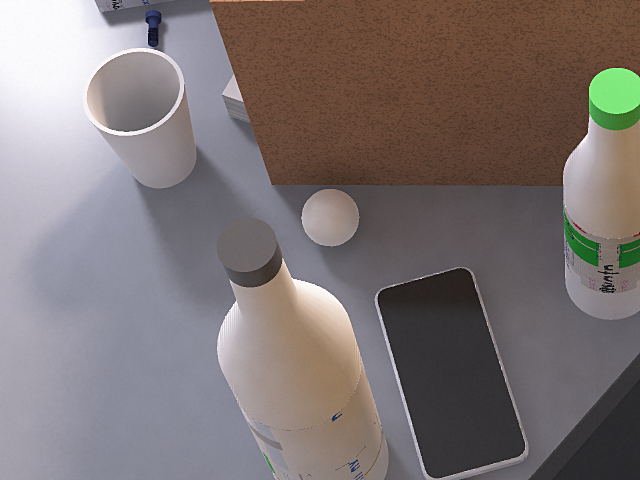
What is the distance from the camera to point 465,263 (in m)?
1.100

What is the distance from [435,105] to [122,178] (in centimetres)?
26.0

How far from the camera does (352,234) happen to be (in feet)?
3.622

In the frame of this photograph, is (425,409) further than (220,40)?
No

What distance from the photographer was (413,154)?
1.097 m

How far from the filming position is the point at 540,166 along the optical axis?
3.599 feet

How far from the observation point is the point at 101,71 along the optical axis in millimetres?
1113

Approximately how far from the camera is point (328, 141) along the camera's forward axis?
1.092m

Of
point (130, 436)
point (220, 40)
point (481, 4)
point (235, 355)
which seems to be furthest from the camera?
point (220, 40)

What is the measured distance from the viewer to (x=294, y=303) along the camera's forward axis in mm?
830

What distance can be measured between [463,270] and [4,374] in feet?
1.066

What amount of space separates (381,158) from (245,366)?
11.39 inches

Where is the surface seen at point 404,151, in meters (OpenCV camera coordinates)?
(0.058, -0.060, 1.095)

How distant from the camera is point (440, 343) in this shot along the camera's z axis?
1065 mm

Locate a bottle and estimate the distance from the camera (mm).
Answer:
(295, 366), 850 mm

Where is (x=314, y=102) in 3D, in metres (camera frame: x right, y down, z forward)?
(-0.004, -0.090, 1.049)

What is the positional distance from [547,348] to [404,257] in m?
0.120

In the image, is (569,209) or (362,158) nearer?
(569,209)
